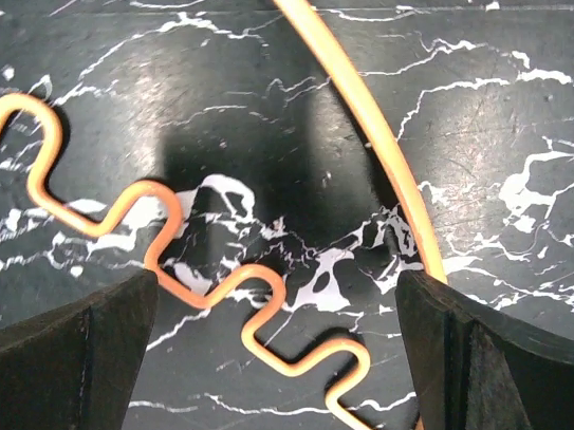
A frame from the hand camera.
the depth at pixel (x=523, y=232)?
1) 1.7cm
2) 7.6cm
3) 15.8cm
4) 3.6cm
3)
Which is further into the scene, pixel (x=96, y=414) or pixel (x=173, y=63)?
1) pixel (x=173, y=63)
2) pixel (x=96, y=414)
1)
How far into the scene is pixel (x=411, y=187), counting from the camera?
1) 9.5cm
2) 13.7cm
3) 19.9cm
2)
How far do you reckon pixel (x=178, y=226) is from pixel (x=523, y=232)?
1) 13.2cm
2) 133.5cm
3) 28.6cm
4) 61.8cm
1)
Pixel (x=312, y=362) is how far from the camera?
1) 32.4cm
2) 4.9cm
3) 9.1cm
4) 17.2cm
4)
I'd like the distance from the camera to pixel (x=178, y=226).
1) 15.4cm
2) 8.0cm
1)
